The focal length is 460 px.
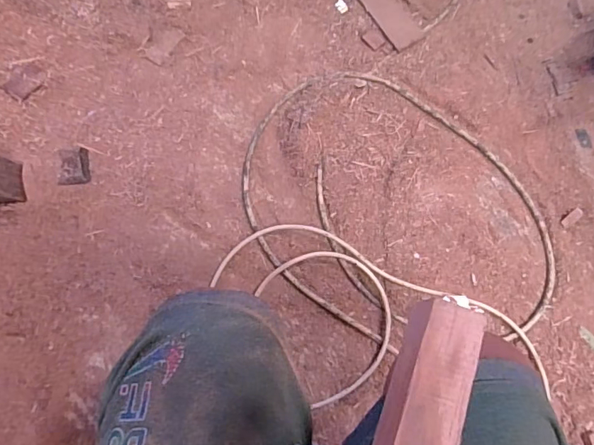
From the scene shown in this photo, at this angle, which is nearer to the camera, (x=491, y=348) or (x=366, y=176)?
(x=491, y=348)

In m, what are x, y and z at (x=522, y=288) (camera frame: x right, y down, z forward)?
(0.330, 0.096, 0.656)

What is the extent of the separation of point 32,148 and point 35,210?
9.6 cm

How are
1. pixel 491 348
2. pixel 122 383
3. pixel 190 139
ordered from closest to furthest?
pixel 491 348
pixel 122 383
pixel 190 139

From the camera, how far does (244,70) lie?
78.3 centimetres

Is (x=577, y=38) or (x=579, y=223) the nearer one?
(x=579, y=223)

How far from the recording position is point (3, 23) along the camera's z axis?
78.5 centimetres

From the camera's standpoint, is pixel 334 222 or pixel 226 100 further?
pixel 226 100

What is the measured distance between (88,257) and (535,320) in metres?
0.655

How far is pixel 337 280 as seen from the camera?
0.673m

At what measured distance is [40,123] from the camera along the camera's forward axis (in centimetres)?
74.7

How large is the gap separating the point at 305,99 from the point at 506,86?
0.336 meters

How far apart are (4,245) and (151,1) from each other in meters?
0.472

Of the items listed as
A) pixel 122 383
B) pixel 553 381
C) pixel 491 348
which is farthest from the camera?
pixel 553 381

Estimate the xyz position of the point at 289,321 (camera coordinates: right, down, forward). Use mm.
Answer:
(-9, 140, 665)

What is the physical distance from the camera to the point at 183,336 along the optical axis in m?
0.339

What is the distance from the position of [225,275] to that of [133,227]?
0.162 m

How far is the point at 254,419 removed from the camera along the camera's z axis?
1.113 ft

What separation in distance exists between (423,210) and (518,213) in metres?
0.147

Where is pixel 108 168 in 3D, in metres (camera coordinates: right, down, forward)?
(-0.289, -0.085, 0.743)

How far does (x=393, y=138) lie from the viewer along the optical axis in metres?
0.725

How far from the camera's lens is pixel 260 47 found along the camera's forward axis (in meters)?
0.796

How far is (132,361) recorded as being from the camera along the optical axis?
359 mm
